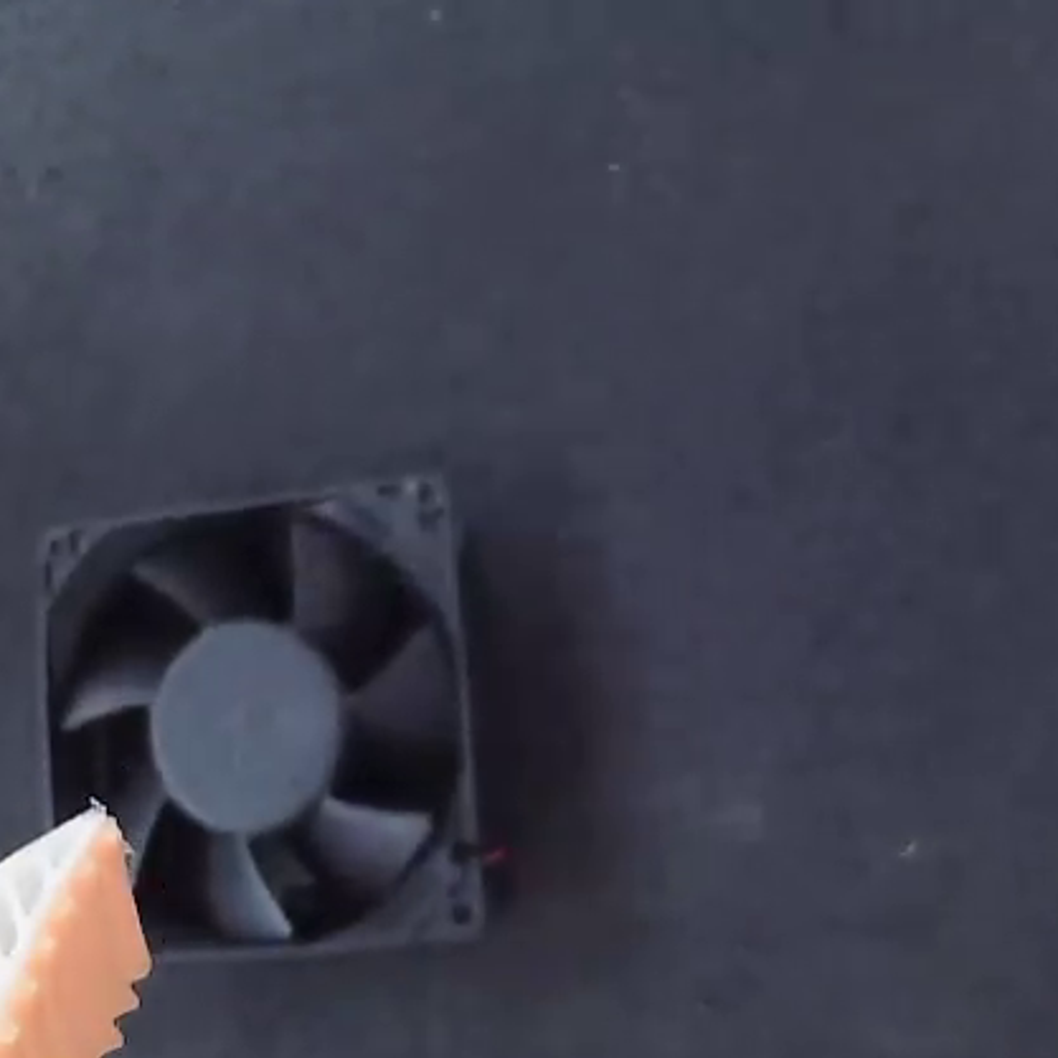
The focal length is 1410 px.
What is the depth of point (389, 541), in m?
0.291
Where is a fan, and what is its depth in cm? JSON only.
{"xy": [257, 660], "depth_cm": 28.3}
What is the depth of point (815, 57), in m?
0.341
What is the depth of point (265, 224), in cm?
33.0
